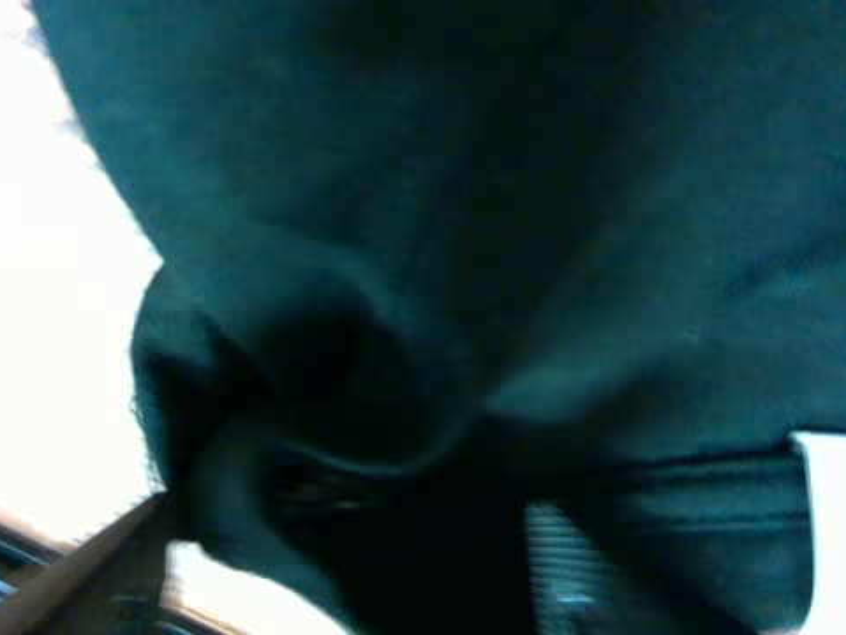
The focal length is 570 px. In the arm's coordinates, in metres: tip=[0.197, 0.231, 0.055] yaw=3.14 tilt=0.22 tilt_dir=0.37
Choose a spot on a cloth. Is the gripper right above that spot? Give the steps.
Cloth: at (529, 221)
Spot straight below the gripper: (395, 368)
Offset right in the image ≈ 0.026 m
Offset up in the image ≈ 0.034 m
Image right, in the arm's axes = (cos(yaw), sin(yaw)) = (cos(3.14), sin(3.14)) = (-1.000, 0.002)
Image up, in the arm's axes = (-sin(yaw), cos(yaw)) = (-0.002, -1.000)
Move = offset right · image right + offset up · image up = 0.026 · (-1.000, 0.002) + 0.034 · (-0.002, -1.000) = (-0.026, -0.034) m
Goal = tip + move = (0.197, 0.231) + (-0.026, -0.034) = (0.171, 0.197) m
Length of the move = √((-0.026)² + (-0.034)²) = 0.043 m
Lined up (within 0.02 m)? 0.043 ≥ 0.02, so no
